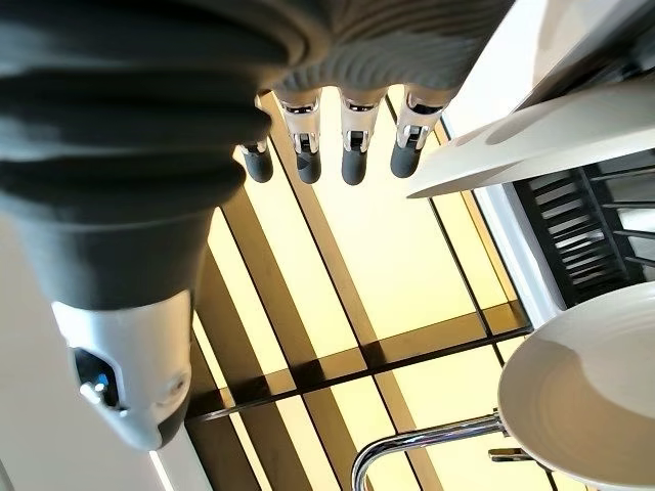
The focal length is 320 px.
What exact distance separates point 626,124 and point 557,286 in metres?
0.414

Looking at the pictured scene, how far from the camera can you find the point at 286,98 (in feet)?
0.377

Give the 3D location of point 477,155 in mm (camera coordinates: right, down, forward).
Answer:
(82, -52, 162)

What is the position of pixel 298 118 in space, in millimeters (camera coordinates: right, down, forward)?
(-6, -62, 140)

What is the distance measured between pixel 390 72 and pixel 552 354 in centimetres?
30.2

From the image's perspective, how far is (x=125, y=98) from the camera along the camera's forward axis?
0.047 metres

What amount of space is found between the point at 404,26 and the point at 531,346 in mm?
307

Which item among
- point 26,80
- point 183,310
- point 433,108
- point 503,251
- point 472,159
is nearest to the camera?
point 26,80

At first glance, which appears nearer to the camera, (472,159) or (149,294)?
(149,294)

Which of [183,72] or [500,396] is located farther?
[500,396]

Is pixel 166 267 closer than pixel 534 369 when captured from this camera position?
Yes

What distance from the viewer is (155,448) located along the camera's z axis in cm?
8.2

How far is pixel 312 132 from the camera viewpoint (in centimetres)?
15.5

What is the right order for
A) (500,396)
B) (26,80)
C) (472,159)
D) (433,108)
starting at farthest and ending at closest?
(500,396) > (472,159) > (433,108) > (26,80)

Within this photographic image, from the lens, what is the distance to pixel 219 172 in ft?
0.201

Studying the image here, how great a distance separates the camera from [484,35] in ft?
0.246

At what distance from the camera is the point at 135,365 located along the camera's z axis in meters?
0.068

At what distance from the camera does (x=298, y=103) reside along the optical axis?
0.123 meters

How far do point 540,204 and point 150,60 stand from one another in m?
0.542

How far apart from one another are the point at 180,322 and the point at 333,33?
0.067m

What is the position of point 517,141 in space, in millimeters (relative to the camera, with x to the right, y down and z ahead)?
(91, -53, 145)

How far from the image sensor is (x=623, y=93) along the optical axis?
0.410 feet
